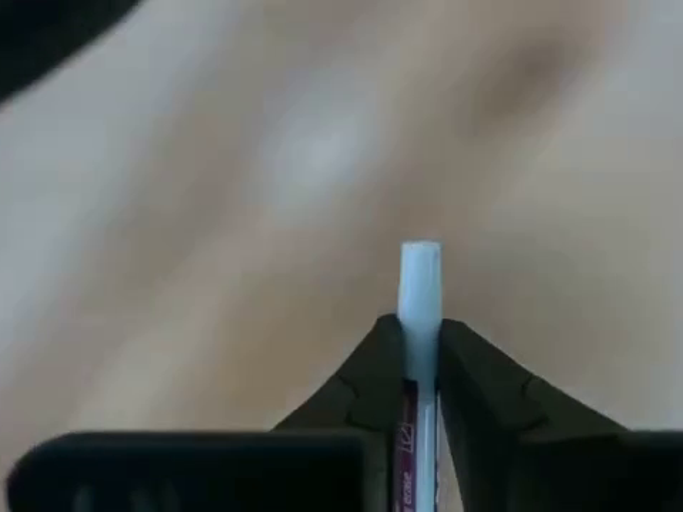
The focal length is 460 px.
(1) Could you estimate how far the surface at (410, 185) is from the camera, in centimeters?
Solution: About 11.0 centimeters.
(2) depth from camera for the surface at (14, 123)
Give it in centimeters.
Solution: About 12.3 centimeters.
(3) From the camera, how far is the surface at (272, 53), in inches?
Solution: About 4.4 inches.
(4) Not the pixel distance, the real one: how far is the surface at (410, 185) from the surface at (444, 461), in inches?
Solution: About 2.7 inches.
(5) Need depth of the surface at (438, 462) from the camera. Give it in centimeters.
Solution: About 11.1 centimeters.
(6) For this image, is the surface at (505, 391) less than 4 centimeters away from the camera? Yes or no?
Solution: No.
